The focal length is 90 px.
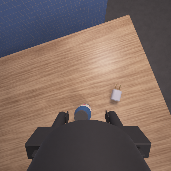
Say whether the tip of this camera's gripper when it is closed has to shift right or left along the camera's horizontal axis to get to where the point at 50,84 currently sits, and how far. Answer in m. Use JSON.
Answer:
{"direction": "left", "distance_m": 0.129}

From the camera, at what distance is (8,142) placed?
0.309 metres

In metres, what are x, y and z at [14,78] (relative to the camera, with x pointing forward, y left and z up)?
(0.335, 0.273, 0.027)

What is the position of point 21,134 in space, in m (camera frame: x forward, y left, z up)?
(0.308, 0.227, -0.172)

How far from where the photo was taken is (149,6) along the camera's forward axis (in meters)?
1.089

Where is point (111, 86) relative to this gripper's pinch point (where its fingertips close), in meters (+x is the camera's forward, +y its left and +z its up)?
(0.172, -0.087, 0.041)

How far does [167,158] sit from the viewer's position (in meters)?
0.262

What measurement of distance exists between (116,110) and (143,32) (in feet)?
3.992

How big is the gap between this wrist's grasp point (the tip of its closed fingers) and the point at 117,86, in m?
0.206

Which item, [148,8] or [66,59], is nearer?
[66,59]

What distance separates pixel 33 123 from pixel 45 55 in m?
0.253

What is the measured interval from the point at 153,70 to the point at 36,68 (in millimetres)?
1178

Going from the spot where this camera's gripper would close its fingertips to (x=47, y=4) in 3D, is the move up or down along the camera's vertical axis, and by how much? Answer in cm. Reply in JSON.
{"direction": "up", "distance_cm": 42.6}

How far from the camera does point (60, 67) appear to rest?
1.064 feet

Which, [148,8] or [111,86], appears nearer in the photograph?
[111,86]

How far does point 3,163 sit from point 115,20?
647 millimetres

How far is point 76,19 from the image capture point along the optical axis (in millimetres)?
533

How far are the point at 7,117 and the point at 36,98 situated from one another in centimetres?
13.1

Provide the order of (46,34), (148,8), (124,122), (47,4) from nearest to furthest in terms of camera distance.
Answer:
(124,122) → (47,4) → (46,34) → (148,8)

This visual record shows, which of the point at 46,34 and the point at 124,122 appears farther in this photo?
the point at 46,34

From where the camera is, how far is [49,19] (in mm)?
485

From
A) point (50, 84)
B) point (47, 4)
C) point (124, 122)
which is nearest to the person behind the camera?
point (124, 122)

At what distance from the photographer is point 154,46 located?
1028 millimetres

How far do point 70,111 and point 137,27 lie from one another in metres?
1.303

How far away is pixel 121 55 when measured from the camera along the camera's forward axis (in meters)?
0.310

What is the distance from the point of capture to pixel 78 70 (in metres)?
0.317

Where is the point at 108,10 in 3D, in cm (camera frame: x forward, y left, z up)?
(113.0, -29.8, 96.5)
